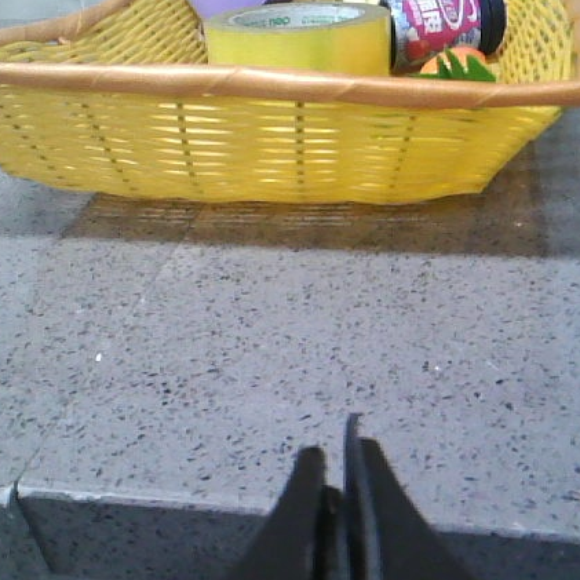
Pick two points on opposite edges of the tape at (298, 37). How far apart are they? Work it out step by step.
Real span ≈ 10.7 cm
Opposite edges: (205, 28), (391, 41)
Span in pixels = √((391 − 205)² + (41 − 28)²) = 186 px
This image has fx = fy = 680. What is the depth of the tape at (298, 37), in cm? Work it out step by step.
Distance = focal length × real span / span in pixels = 680 × 10.7 / 186 = 39.1 cm
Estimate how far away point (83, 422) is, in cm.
21.1
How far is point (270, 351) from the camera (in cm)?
23.5
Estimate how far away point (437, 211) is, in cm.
31.6
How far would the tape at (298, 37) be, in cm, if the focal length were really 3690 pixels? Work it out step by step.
Distance = focal length × real span / span in pixels = 3690 × 10.7 / 186 = 212.3 cm
